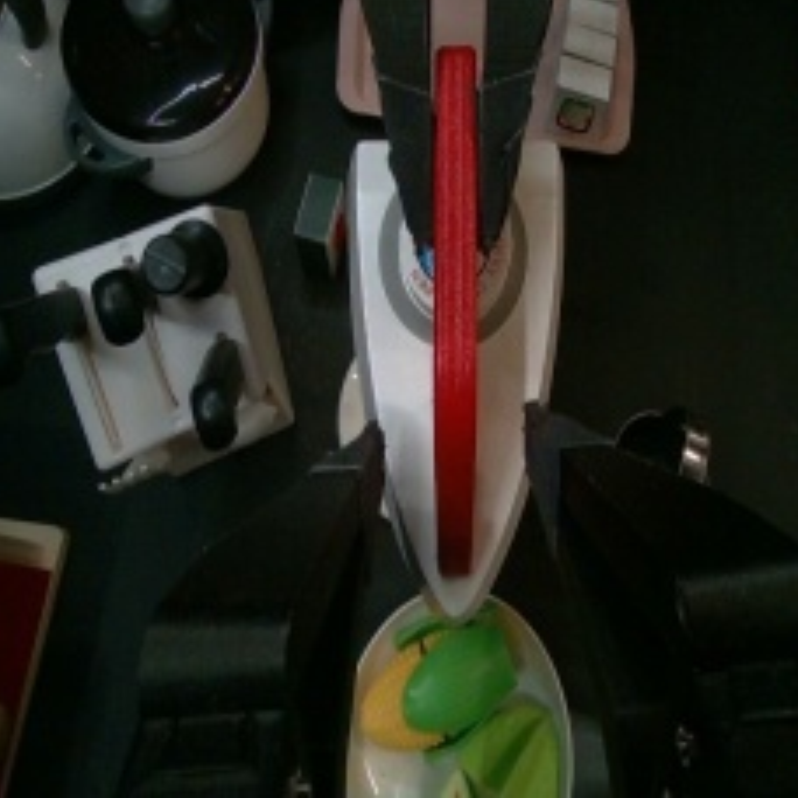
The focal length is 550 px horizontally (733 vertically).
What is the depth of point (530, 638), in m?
0.278
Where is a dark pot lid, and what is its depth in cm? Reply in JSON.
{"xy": [159, 43], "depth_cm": 29.3}
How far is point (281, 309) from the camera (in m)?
0.338
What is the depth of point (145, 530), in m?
0.300
